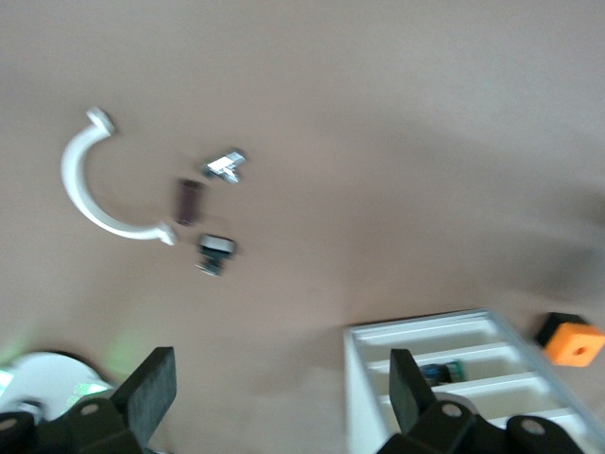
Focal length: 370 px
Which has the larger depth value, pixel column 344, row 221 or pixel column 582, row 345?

Pixel column 582, row 345, by depth.

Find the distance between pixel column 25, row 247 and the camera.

Around 544 mm.

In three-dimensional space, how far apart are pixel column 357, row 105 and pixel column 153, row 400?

About 454 mm, straight-line.

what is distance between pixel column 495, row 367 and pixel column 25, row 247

About 769 mm.

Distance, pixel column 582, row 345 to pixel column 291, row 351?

I'd say 552 mm.

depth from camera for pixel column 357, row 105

Estimated at 500 mm.

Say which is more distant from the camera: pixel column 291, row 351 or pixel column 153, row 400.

I think pixel column 291, row 351.

